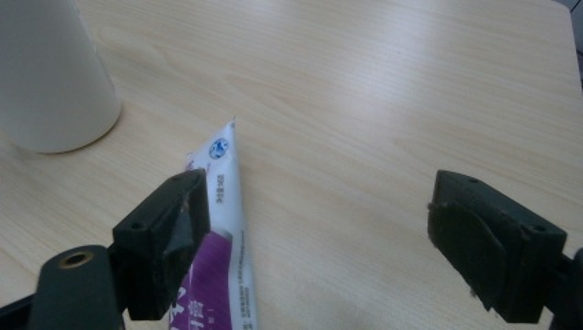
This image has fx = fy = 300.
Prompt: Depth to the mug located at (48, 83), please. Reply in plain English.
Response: In camera coordinates, the mug located at (48, 83) has a depth of 16.1 cm.

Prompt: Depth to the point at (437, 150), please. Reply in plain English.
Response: In camera coordinates, the point at (437, 150) has a depth of 21.1 cm.

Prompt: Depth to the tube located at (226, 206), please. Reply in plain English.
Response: In camera coordinates, the tube located at (226, 206) has a depth of 14.6 cm.

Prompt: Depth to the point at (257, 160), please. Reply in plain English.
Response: In camera coordinates, the point at (257, 160) has a depth of 19.9 cm.

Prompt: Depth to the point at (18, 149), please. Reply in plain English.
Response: In camera coordinates, the point at (18, 149) has a depth of 19.7 cm.

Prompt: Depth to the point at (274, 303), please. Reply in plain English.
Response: In camera coordinates, the point at (274, 303) has a depth of 14.4 cm.

